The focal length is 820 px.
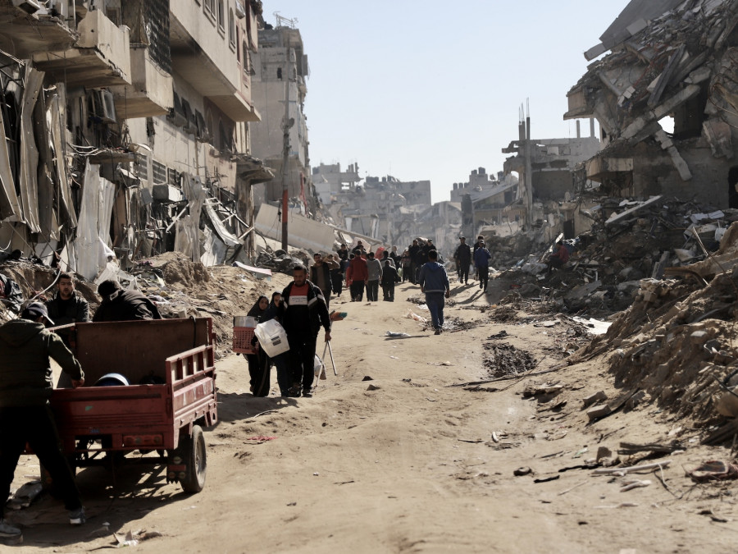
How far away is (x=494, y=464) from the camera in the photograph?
22.9 ft

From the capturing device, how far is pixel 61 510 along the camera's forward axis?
20.9 ft

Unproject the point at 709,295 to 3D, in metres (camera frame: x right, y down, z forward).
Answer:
(3.80, 0.20, 9.16)

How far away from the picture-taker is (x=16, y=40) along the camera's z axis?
14.4 metres

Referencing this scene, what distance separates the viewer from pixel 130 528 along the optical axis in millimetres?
5902

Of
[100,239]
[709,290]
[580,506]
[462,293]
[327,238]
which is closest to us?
[580,506]

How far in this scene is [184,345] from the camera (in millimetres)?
7879

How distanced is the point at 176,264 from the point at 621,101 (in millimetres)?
20172

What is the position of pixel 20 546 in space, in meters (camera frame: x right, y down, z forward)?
(-2.33, 1.80, 5.49)

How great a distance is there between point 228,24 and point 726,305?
28.3 meters

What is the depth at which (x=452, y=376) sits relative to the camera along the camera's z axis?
40.6ft

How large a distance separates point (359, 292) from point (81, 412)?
17.5 meters

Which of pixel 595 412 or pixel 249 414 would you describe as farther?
pixel 249 414

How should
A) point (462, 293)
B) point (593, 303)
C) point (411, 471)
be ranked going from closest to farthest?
point (411, 471), point (593, 303), point (462, 293)

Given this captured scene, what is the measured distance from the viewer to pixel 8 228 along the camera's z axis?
13.7 meters

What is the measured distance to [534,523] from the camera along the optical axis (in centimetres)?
481

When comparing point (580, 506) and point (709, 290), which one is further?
point (709, 290)

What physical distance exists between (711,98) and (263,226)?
25.7 meters

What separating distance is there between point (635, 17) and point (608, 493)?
38672 mm

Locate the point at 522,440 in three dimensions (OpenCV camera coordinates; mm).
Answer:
(1493, 1585, 7973)

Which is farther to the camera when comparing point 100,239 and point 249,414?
point 100,239

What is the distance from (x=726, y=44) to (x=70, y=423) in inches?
1056

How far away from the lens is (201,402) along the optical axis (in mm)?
7258
